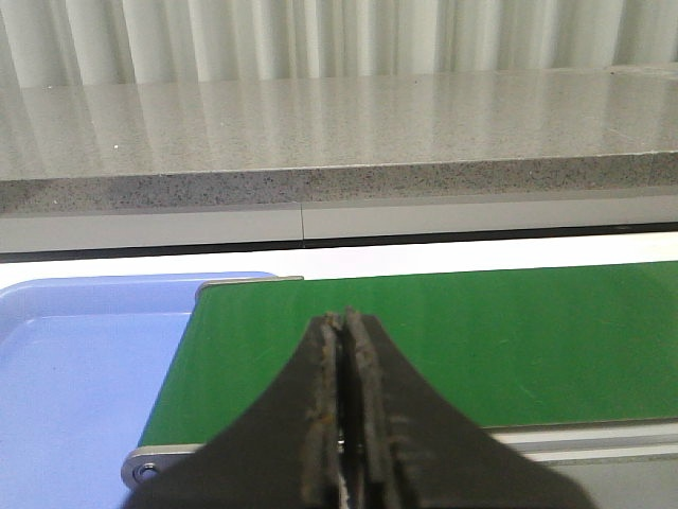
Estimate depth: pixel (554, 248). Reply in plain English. Roughly 0.55m.
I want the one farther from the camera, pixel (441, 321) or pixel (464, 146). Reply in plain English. Probably pixel (464, 146).
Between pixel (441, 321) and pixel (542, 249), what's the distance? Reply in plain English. I'd say 0.27m.
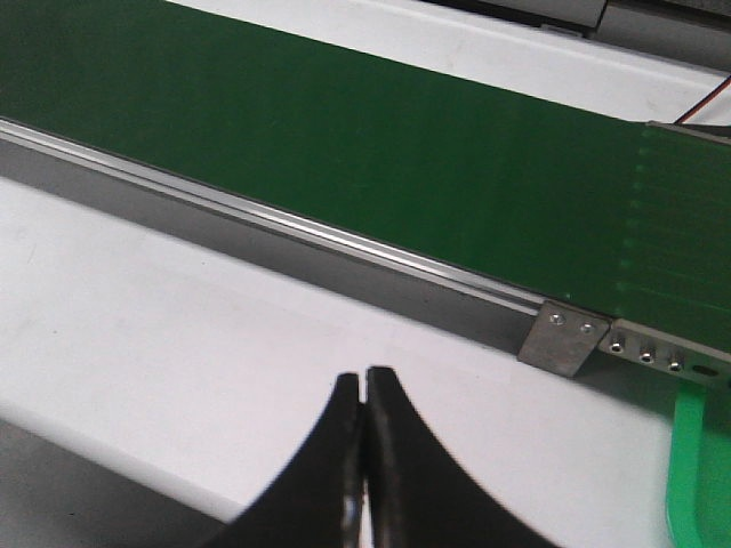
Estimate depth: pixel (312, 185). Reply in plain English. Roughly 0.33m.
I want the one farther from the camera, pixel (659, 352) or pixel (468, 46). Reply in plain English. Probably pixel (468, 46).
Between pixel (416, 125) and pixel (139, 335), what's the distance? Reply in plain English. I'd say 0.21m.
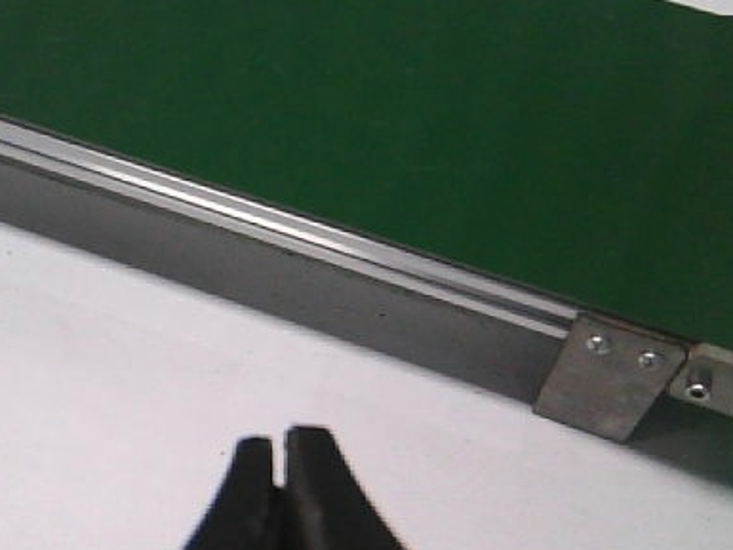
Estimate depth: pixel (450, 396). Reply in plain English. Roughly 0.35m.
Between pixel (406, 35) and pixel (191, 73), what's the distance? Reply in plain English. I'd say 0.08m.
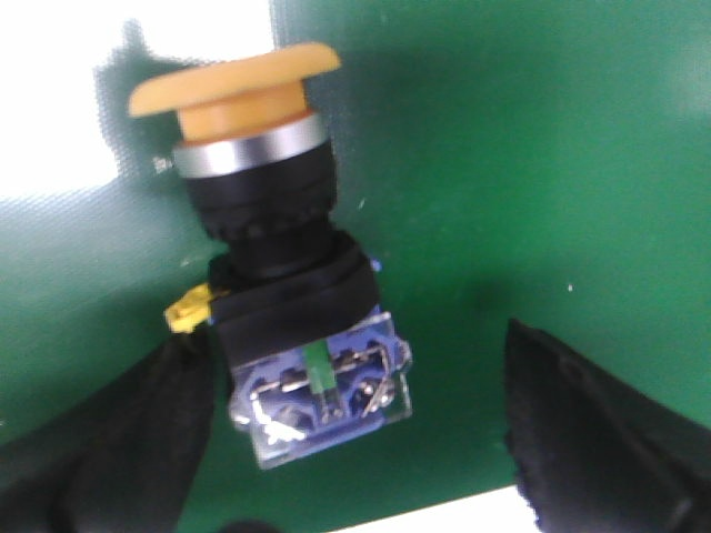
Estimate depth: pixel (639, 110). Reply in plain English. Roughly 0.14m.
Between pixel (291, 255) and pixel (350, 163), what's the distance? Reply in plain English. I'd say 0.03m.
